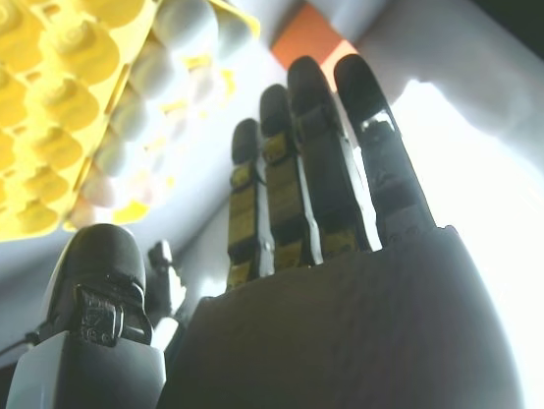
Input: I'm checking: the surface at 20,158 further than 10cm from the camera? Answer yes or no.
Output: Yes
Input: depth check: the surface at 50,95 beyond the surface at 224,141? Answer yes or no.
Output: No
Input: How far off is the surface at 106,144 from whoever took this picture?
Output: Roughly 25.5cm from the viewpoint.
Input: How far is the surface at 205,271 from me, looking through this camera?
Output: Around 71.5cm.
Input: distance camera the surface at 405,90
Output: Around 57.9cm.
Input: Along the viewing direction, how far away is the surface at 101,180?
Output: It's about 27.5cm away.
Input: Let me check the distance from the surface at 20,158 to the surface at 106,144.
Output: Straight line: 5.9cm.
